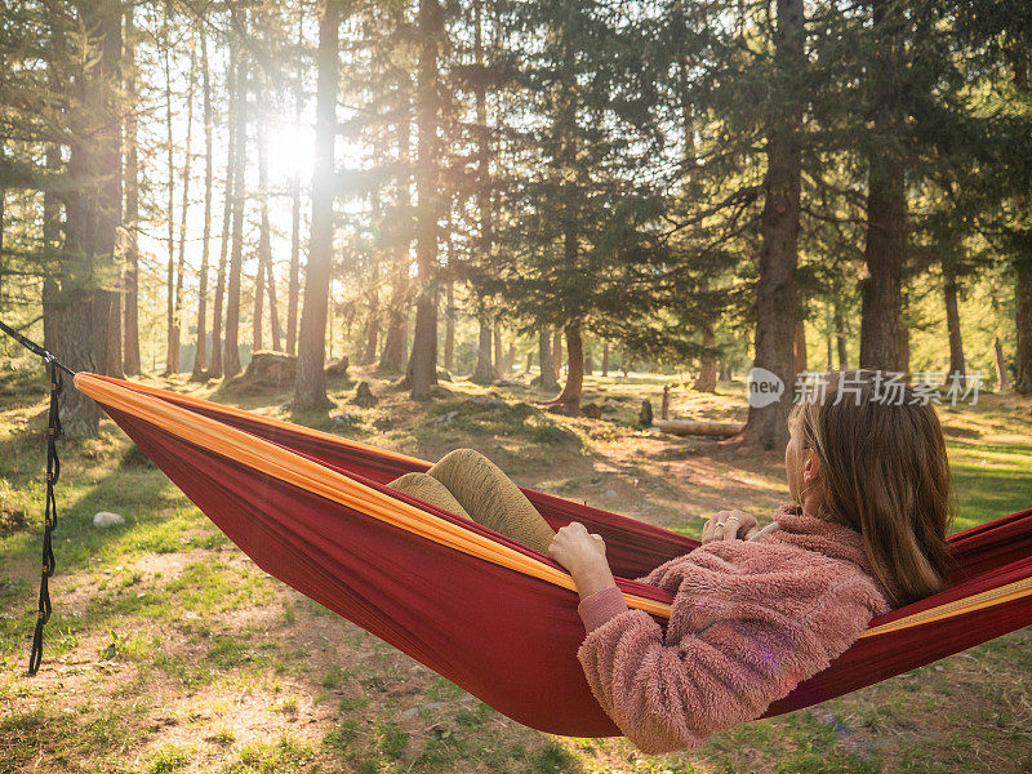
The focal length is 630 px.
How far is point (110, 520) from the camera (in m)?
3.932
